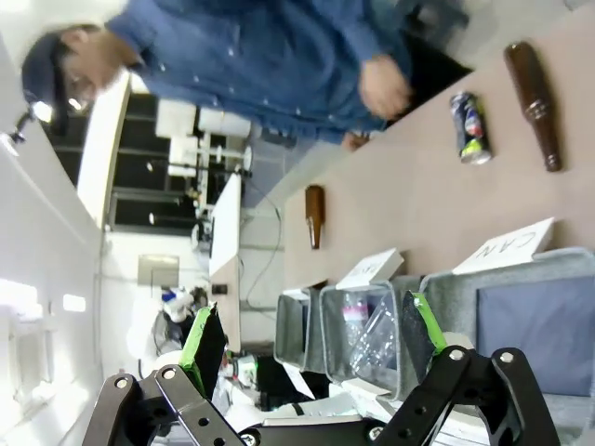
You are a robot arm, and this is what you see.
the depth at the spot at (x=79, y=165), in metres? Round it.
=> Approximately 5.07 m.
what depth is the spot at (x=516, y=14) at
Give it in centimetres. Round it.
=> I'd estimate 105 cm.
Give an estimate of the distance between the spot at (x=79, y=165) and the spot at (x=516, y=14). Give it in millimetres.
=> It's about 6287 mm.
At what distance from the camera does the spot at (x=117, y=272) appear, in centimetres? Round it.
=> Its depth is about 537 cm.
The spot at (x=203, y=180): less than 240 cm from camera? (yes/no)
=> No
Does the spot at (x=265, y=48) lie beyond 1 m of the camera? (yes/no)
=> No
